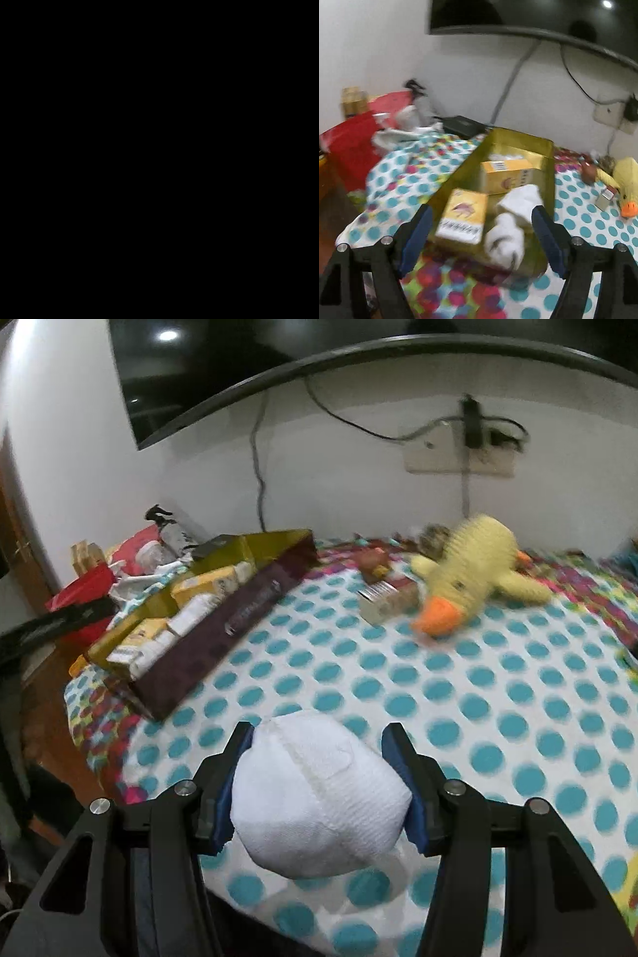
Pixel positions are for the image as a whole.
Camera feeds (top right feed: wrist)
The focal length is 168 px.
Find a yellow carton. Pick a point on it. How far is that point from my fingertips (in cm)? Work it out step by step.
Where the fingertips would meet: pixel (481, 204), depth ~ 13.1 cm
Yellow carton: pixel (464, 214), depth ~ 20.7 cm
Forward = object depth - fingertip depth = 20.7 - 13.1 = 7.6 cm
Right of the fingertips ~ -2.2 cm
Down from the fingertips ~ 3.5 cm
Distance = sqrt(forward**2 + right**2 + down**2) = sqrt(7.6**2 + (-2.2)**2 + 3.5**2) = 8.7 cm
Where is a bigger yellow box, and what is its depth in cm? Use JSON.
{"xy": [506, 177], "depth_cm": 27.2}
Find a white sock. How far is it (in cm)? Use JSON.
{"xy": [509, 228], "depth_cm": 17.7}
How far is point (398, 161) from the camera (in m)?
0.345
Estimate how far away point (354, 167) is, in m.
0.310
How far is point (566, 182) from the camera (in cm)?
34.2
